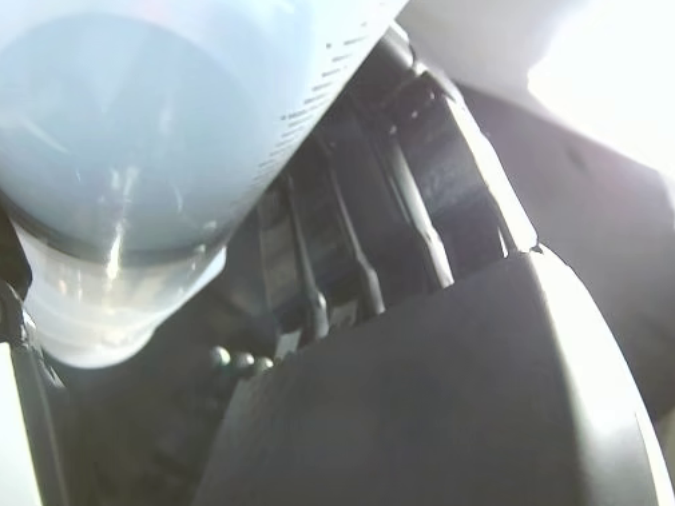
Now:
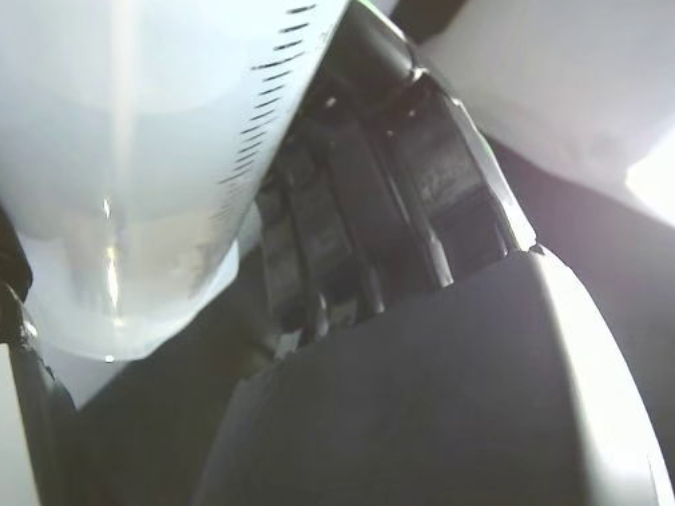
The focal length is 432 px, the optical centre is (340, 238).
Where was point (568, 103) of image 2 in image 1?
[464, 3]
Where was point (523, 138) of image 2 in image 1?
[426, 45]
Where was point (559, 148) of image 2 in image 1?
[461, 55]
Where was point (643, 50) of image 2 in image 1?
out of view
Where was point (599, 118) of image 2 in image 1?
[495, 18]
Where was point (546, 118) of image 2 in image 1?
[445, 21]
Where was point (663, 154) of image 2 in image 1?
[561, 56]
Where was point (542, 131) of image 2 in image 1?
[443, 37]
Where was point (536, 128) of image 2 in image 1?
[437, 34]
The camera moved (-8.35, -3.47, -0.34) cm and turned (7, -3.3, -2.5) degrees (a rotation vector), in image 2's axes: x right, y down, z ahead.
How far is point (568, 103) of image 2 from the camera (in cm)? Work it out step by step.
In image 1: (464, 3)
Lens distortion: small
Corrected for the turn = (464, 3) rotated by (-7, 3.3, 2.5) degrees = (492, 70)
Shift in x = 492 - 568 = -76 px
Pixels from centre = 492 - 340 = 152 px
Depth = (focal length × move right - pixels from centre × move ahead) / shift = (432 × (-8.35) - 152 × (-0.34)) / (-76) = (-3607.2 - (-51.68)) / (-76) = -3555.52 / (-76) = 46.8 cm
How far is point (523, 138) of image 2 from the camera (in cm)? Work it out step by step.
In image 1: (426, 45)
Lens distortion: small
Corrected for the turn = (426, 45) rotated by (-7, 3.3, 2.5) degrees = (455, 107)
Shift in x = 455 - 523 = -68 px
Pixels from centre = 455 - 340 = 115 px
Depth = (focal length × move right - pixels from centre × move ahead) / shift = (432 × (-8.35) - 115 × (-0.34)) / (-68) = (-3607.2 - (-39.1)) / (-68) = -3568.1 / (-68) = 52.5 cm
